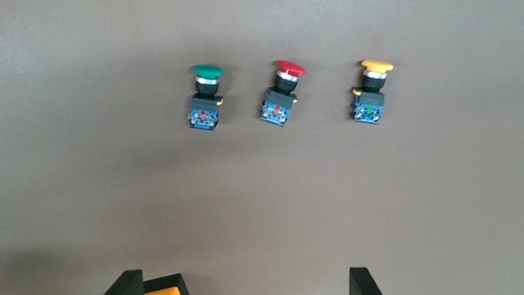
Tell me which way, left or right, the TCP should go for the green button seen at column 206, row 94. left
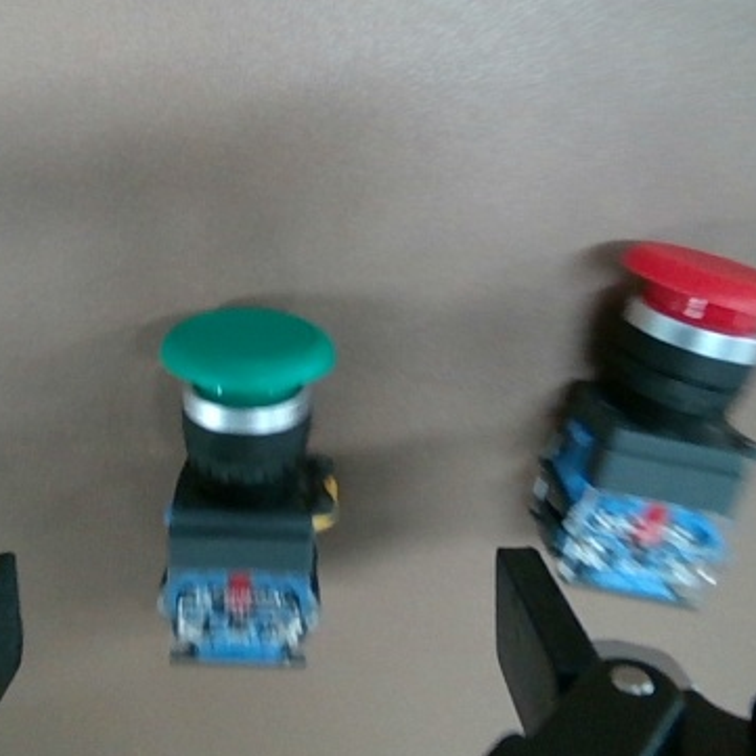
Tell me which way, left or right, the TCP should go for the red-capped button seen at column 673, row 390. right
